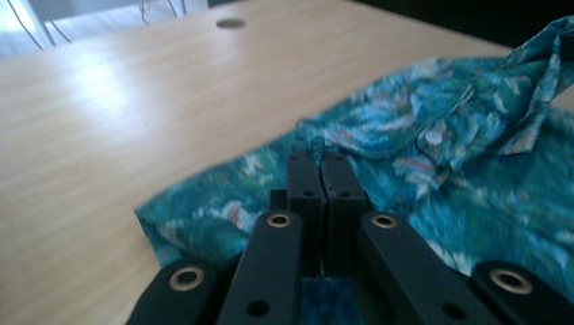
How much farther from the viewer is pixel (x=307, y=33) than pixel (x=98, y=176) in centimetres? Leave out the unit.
21.8

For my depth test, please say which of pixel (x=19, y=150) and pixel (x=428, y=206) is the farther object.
pixel (x=19, y=150)

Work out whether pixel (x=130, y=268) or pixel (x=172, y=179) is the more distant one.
pixel (x=172, y=179)

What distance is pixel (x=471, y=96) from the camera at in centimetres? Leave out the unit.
22.0

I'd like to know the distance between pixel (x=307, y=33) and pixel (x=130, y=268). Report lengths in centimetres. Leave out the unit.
39.9

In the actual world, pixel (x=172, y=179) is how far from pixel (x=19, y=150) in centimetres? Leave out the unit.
14.2

